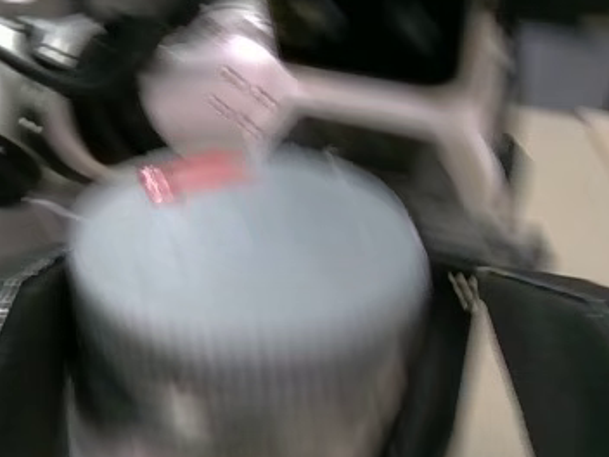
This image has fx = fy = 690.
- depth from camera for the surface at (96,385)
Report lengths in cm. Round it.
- 9cm
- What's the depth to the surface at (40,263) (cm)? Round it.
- 8cm
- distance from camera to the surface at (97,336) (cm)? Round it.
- 8cm
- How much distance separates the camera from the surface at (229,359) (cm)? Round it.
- 8cm
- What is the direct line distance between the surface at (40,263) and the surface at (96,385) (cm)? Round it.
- 2cm
